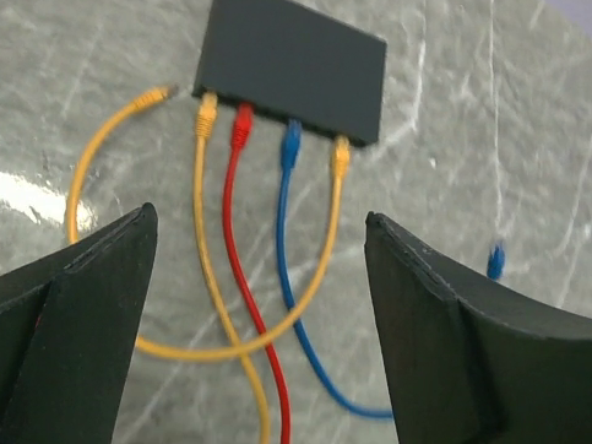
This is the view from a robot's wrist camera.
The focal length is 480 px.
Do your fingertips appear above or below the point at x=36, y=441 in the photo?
Above
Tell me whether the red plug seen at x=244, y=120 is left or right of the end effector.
Left
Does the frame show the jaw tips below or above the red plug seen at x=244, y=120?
Below
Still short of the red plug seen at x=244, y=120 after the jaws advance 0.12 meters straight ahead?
Yes
